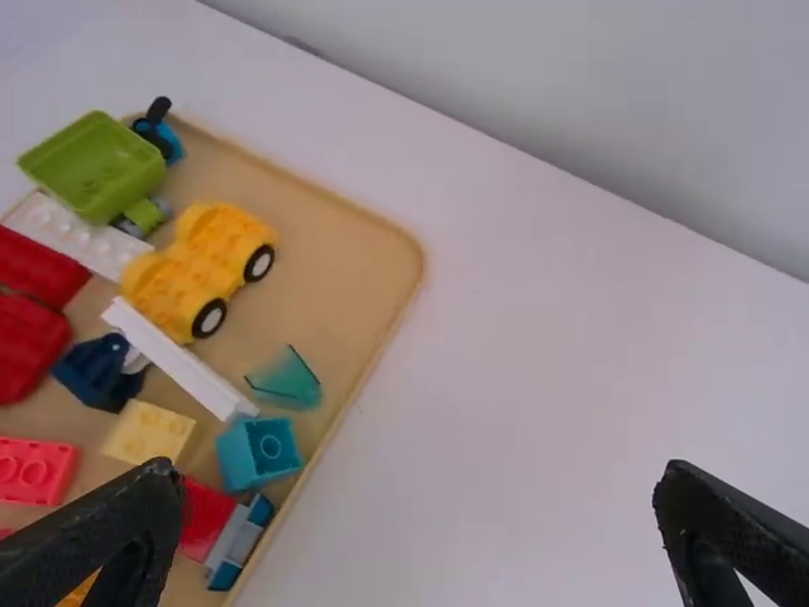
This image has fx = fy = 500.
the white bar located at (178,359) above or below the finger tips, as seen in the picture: above
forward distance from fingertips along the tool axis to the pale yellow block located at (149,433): 5.5 in
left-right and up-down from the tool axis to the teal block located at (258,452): left by 3.4 in, then down by 4.6 in
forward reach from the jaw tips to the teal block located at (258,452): 5.4 in
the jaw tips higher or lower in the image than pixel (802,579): higher
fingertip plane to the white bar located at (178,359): 6.1 in
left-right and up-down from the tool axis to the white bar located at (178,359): left by 5.0 in, then down by 2.7 in
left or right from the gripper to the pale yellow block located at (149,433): left
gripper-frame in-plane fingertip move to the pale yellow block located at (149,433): left by 5.7 in, then down by 4.2 in
